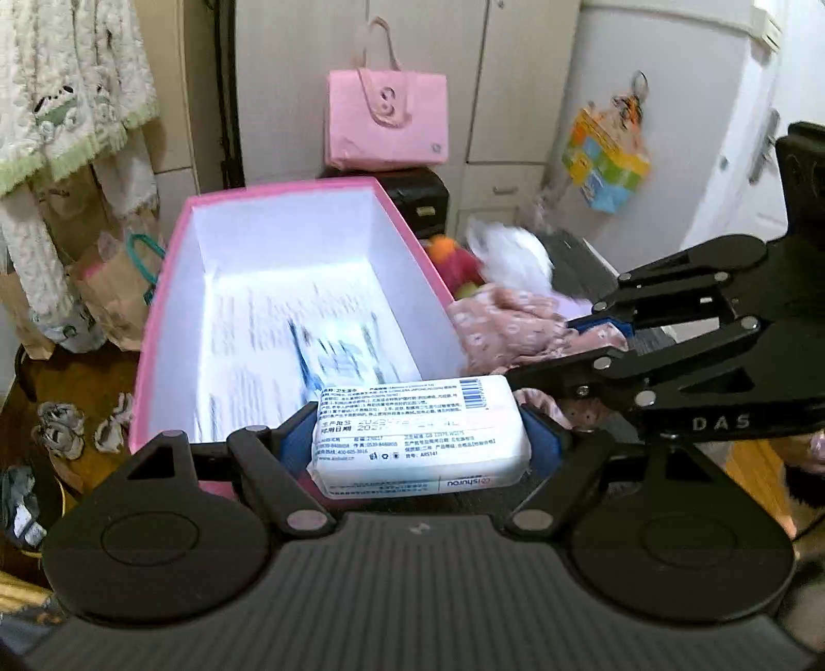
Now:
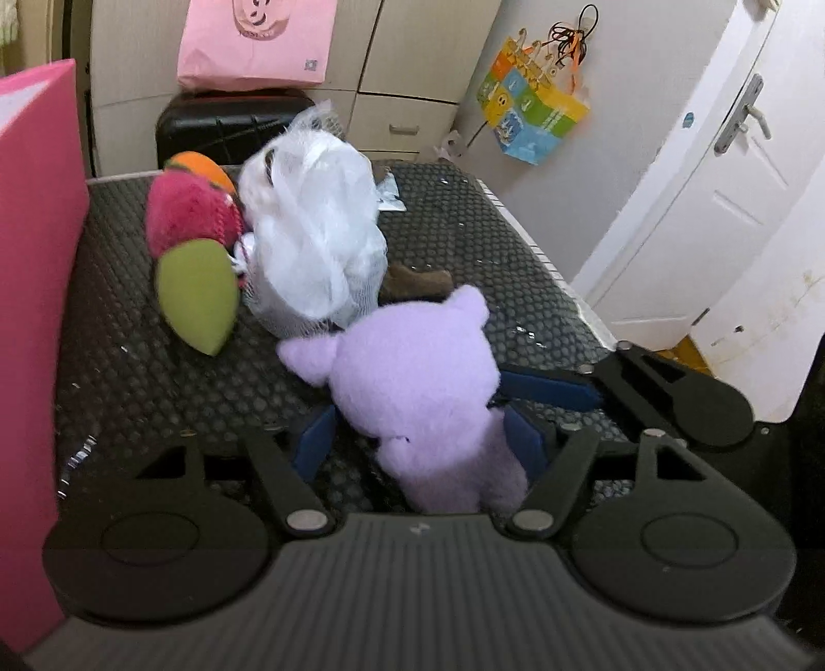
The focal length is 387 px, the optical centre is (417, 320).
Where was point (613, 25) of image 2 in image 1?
[659, 88]
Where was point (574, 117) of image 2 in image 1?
[640, 172]
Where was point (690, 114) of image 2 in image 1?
[724, 158]
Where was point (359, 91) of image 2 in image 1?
[467, 161]
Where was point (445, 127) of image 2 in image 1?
[537, 184]
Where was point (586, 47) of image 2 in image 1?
[641, 111]
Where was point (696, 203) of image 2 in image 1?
[742, 227]
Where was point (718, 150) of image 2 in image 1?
[752, 181]
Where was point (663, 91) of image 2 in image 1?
[702, 143]
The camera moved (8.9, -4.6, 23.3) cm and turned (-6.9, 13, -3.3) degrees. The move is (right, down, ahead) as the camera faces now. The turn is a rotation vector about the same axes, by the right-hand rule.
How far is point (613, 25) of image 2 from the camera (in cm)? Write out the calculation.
Same point in image 1: (659, 88)
Lens distortion: too large to triangulate
Depth by eye ≈ 55.8 cm
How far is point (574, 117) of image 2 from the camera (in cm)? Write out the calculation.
Same point in image 1: (640, 172)
Lens distortion: too large to triangulate
Depth by eye ≈ 68.2 cm
